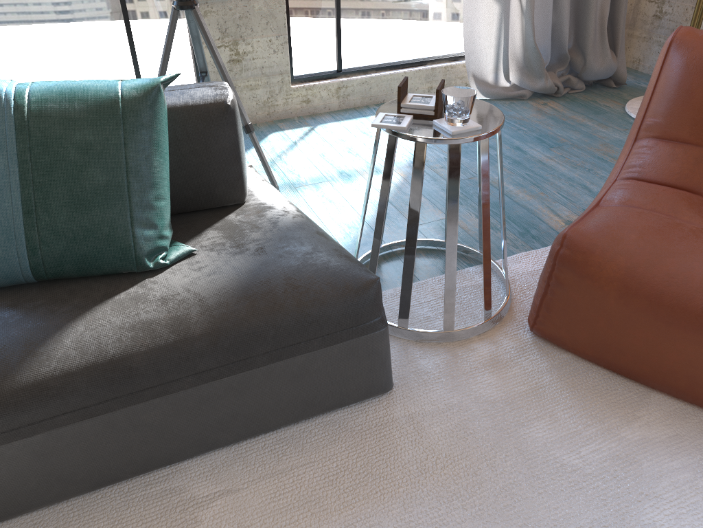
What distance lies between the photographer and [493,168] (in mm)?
2831

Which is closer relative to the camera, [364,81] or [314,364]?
[314,364]

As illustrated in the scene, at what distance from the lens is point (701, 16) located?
3.16m

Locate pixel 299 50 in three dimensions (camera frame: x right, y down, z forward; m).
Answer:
(-0.28, -1.16, 3.32)

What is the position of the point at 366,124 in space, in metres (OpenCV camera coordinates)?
(0.08, -0.76, 3.33)

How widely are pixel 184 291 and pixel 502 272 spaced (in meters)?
1.11

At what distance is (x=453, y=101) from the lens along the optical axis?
1.55m

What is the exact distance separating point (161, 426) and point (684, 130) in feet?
5.60

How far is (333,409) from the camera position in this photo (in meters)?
1.58

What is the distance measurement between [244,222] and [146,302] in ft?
1.33

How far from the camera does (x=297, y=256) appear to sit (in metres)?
1.53

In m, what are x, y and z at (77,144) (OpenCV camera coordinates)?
(-0.62, -0.27, 1.37)

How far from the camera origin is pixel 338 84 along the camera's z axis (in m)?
3.44

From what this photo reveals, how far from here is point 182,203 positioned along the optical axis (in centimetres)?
172

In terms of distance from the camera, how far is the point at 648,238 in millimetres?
1616

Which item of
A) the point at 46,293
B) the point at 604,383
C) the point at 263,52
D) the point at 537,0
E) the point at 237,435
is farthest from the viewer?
the point at 537,0

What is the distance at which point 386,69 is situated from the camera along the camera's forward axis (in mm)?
3557

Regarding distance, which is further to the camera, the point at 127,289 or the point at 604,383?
the point at 604,383

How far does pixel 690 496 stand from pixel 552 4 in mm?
2886

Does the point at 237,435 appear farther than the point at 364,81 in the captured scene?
No

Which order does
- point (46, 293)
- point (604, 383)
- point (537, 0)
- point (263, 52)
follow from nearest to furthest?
point (46, 293)
point (604, 383)
point (263, 52)
point (537, 0)

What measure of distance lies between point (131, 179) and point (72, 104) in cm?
21

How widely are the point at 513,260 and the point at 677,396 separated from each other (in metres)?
0.73
